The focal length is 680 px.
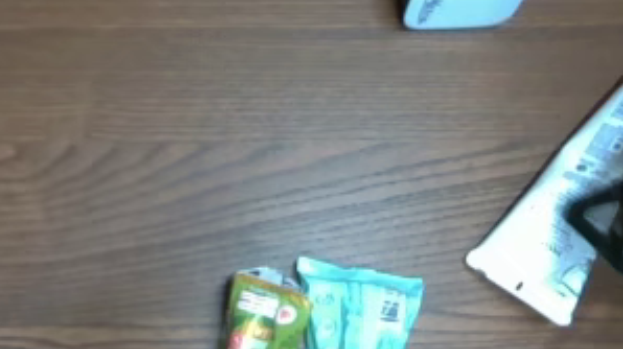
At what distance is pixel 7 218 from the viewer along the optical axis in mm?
454

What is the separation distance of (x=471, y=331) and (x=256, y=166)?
0.618ft

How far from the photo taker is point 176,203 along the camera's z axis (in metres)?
0.472

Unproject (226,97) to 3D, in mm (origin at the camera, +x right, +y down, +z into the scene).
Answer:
(-62, -57, 495)

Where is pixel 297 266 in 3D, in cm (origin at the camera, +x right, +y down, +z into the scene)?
(-1.0, 6.2, 46.6)

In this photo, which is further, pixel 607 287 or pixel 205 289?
pixel 607 287

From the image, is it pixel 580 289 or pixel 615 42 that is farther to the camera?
pixel 615 42

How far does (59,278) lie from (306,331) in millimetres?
166

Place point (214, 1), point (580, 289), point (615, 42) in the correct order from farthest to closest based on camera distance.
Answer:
point (615, 42), point (214, 1), point (580, 289)

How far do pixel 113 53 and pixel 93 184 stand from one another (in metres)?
0.099

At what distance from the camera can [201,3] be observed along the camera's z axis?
0.510 meters

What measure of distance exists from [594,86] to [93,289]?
0.407 meters

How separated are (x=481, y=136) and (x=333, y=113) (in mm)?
114

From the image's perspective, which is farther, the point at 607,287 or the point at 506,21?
the point at 506,21

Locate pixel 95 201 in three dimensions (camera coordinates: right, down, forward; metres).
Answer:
(-0.149, 0.018, 0.465)

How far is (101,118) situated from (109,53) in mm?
50

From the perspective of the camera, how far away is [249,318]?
0.416m

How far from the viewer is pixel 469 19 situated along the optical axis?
1.700ft

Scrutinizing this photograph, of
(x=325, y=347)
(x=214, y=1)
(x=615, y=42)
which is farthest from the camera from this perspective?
(x=615, y=42)

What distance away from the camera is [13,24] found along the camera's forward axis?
48.6 centimetres

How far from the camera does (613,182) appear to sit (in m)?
0.492

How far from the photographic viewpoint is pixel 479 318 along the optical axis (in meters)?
0.482

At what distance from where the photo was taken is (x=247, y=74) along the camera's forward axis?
0.501 m
